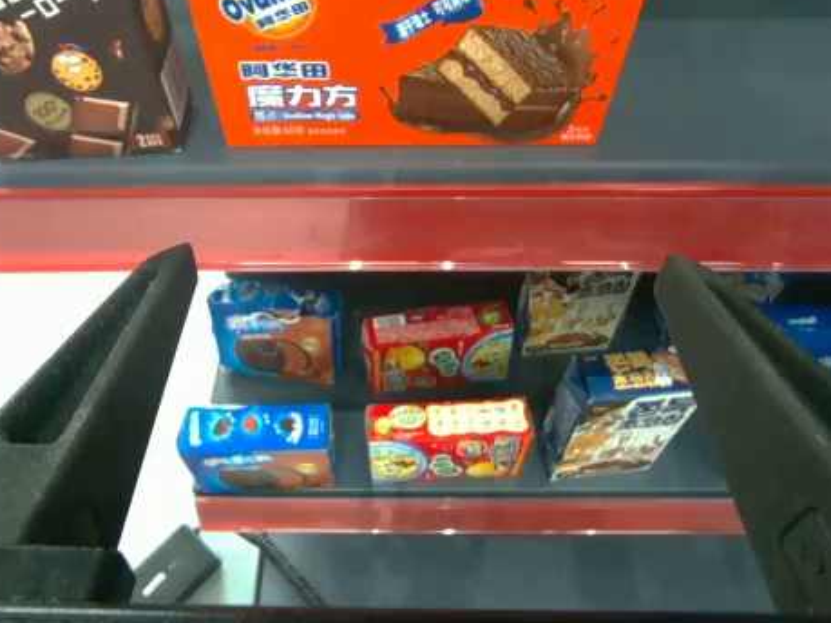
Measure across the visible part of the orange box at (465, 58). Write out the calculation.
Physical size ≈ 15.7 cm
Edge pixels: (205, 58), (623, 58)
Size in the image = 623 - 205 = 418 px
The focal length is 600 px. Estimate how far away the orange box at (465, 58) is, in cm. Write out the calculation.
Depth = focal length × physical size / size in the image = 600 × 15.7 / 418 = 22.5 cm
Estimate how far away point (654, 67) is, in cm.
30.2
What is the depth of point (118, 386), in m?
0.092
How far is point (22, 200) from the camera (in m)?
0.249
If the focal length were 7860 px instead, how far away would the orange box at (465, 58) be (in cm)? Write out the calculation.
Depth = focal length × physical size / size in the image = 7860 × 15.7 / 418 = 295.2 cm
